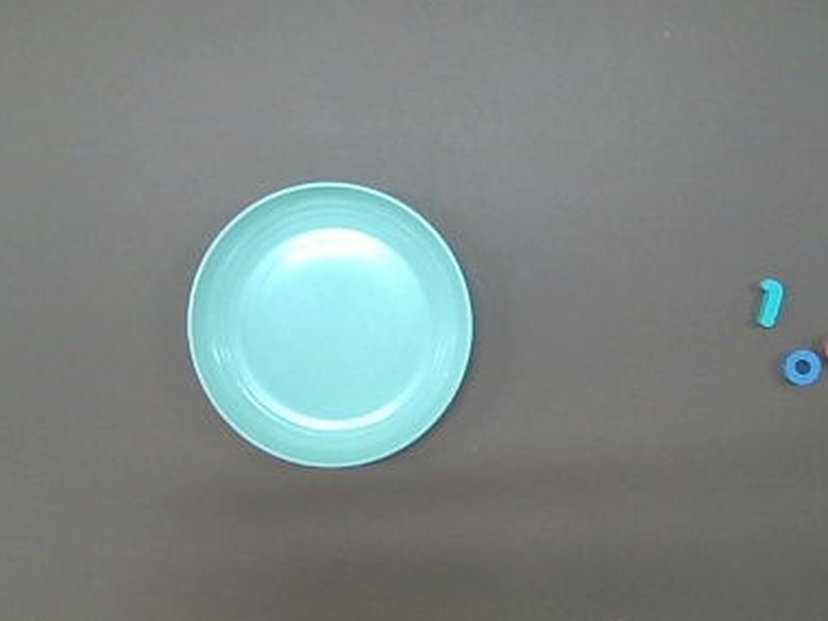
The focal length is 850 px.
Question: What's the minimum gripper opening that fits around the green plate (mm)? Return JSON.
Answer: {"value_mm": 198}

Question: Camera distance of the green plate (mm)? Return JSON.
Answer: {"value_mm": 604}

